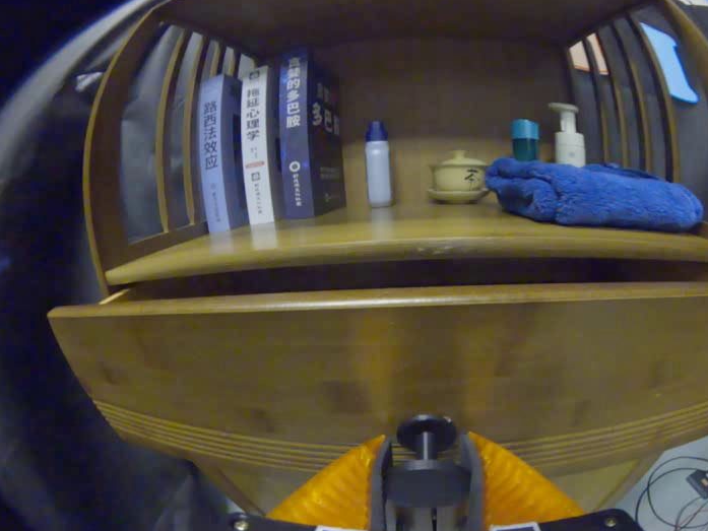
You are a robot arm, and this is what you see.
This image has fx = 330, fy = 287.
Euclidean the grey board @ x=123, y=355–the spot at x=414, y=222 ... grey board not found
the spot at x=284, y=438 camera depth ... 15.0 centimeters
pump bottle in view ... yes
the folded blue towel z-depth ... 19.0 centimeters
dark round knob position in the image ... x=426, y=437
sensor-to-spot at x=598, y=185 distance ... 19.1 centimeters
